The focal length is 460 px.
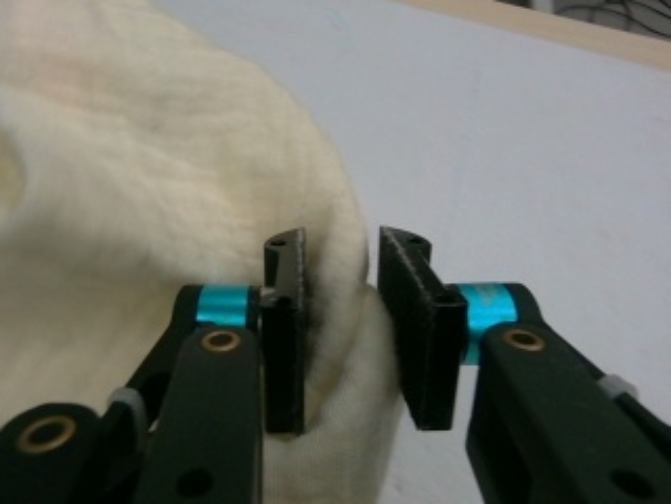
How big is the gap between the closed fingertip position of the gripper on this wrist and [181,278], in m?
0.059

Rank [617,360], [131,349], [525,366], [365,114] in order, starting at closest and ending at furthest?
1. [525,366]
2. [131,349]
3. [617,360]
4. [365,114]

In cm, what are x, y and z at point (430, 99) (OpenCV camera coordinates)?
(4.7, -7.5, 23.1)

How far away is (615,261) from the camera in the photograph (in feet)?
0.616

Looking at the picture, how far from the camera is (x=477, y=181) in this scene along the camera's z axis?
202mm

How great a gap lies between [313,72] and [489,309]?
0.184 m

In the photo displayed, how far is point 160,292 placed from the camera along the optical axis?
14.3 cm

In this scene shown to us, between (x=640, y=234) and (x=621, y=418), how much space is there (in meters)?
0.170

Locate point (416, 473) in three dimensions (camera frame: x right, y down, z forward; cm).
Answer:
(2.3, 6.4, 13.3)

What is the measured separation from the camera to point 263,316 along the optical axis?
0.257 ft

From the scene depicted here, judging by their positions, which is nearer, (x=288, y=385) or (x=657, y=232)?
(x=288, y=385)

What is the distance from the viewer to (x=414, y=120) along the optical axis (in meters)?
0.219

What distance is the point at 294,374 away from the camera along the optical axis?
0.261 ft

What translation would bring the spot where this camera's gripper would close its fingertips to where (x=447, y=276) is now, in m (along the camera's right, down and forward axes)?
(0.042, 0.003, 0.060)

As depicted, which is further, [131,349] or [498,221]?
[498,221]

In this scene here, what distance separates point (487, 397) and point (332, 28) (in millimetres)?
238

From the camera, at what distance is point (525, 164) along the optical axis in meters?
0.212

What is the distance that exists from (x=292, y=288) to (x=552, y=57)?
0.825 ft

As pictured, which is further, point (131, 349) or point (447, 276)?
point (447, 276)

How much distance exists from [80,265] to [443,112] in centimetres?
17.5

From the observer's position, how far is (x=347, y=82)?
0.753ft

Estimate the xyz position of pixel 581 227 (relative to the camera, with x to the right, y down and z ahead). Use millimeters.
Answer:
(100, -10, 195)

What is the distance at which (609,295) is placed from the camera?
0.585 feet

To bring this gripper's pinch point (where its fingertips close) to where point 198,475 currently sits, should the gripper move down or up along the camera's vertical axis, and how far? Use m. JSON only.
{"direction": "down", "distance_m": 0.017}

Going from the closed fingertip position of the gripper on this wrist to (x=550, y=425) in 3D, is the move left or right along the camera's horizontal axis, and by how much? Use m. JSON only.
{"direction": "right", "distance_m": 0.026}

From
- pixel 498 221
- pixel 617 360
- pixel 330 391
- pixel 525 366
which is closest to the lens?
pixel 525 366
